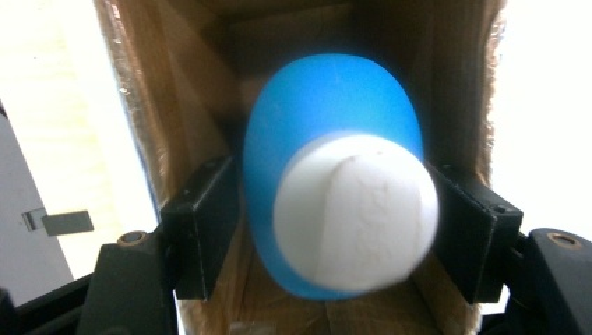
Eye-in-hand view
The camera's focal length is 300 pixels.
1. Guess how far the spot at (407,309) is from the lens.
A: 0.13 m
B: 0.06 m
A
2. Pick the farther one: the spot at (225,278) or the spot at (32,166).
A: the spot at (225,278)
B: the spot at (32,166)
B
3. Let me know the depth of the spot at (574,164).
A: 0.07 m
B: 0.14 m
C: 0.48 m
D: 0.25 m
D
